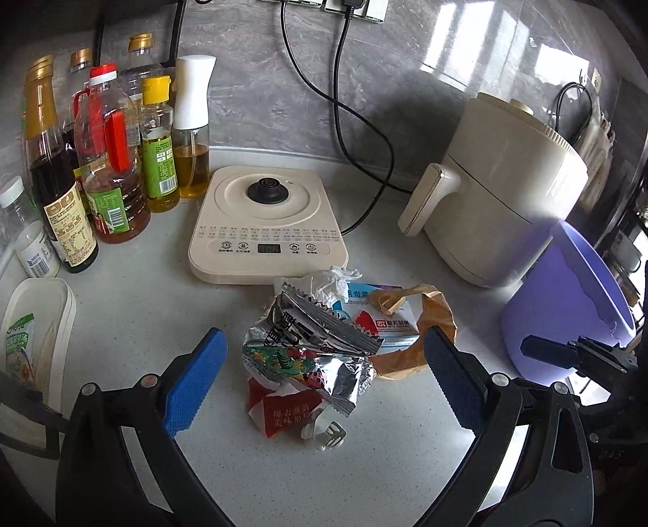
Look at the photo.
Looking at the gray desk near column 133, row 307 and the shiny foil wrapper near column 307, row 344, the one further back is the gray desk.
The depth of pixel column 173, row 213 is 0.296 meters.
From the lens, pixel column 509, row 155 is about 0.216 meters away.
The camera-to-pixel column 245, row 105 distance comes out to 0.314 meters.
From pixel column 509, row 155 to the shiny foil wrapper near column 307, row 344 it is 0.298 meters.
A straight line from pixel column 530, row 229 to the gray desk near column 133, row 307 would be 0.462 meters long.
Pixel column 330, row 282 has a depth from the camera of 0.200 meters.
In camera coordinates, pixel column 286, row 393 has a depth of 0.165 meters.
